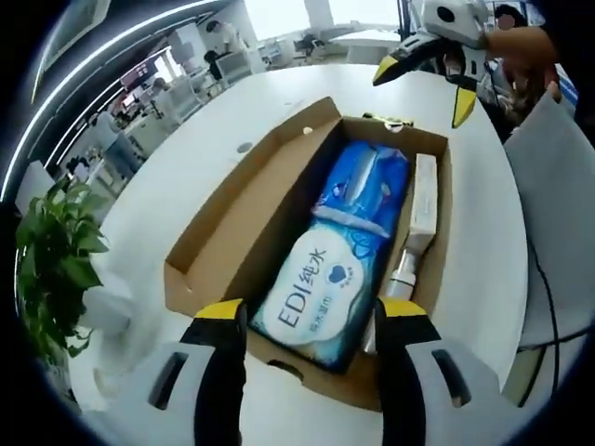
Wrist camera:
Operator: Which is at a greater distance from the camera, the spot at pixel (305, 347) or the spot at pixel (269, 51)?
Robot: the spot at pixel (269, 51)
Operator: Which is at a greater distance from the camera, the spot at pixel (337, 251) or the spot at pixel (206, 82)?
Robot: the spot at pixel (206, 82)
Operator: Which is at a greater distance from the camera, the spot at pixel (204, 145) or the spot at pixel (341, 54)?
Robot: the spot at pixel (341, 54)
